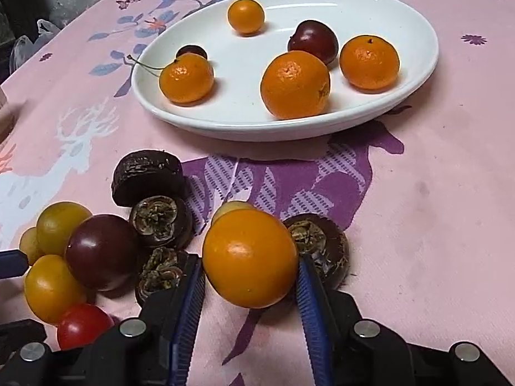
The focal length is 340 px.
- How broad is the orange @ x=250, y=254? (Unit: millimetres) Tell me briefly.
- The orange @ x=250, y=254 is roughly 33 millimetres across.
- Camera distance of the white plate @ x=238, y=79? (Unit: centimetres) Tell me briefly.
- The white plate @ x=238, y=79 appears at a camera distance of 27.7 centimetres.
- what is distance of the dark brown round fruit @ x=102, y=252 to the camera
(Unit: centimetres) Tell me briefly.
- From the viewpoint of this photo, the dark brown round fruit @ x=102, y=252 is 15.3 centimetres away.
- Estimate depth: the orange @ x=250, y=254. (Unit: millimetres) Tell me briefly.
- The orange @ x=250, y=254 is at a depth of 109 millimetres.
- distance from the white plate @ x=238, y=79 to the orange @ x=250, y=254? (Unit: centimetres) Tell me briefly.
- The actual distance between the white plate @ x=238, y=79 and the orange @ x=250, y=254 is close to 19.9 centimetres.
